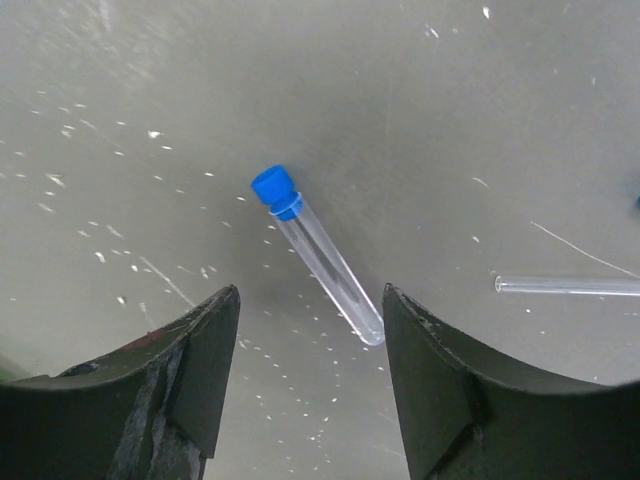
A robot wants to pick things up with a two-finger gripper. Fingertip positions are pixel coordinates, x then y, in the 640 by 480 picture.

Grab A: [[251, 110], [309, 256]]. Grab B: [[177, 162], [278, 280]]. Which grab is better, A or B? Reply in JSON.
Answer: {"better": "A", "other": "misses"}

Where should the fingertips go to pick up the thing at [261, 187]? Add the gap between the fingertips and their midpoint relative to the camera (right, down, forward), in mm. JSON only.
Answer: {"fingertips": [[240, 214], [324, 170]], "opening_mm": 35, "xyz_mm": [-14, -18, 140]}

